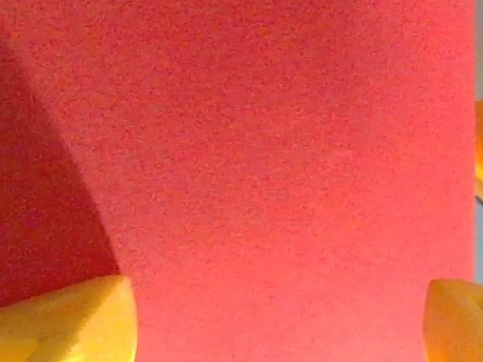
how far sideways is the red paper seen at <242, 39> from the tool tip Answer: Left by 7 mm
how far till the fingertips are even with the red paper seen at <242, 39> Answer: 41 mm
